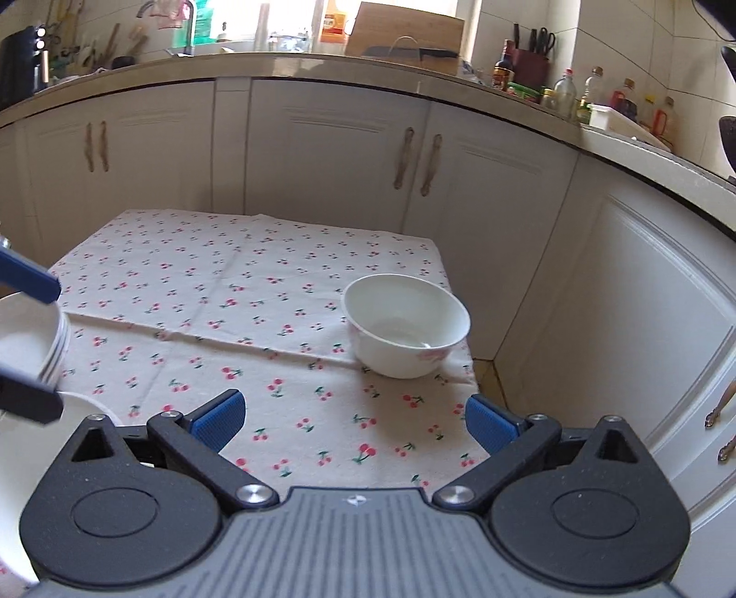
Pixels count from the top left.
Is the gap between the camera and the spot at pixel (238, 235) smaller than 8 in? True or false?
false

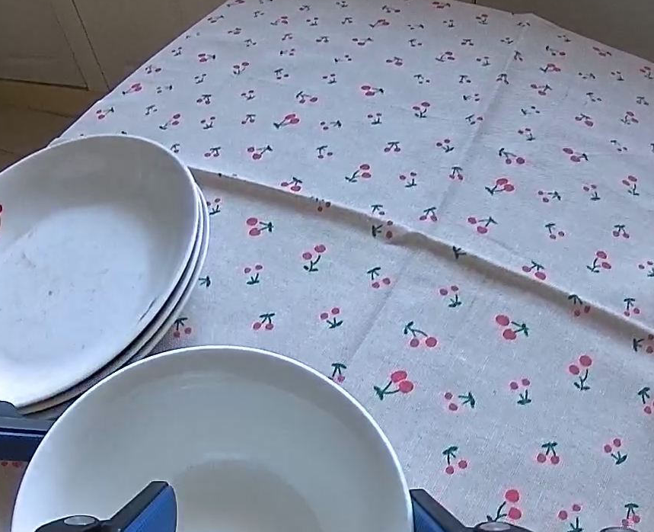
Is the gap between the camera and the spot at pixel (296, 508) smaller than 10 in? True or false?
true

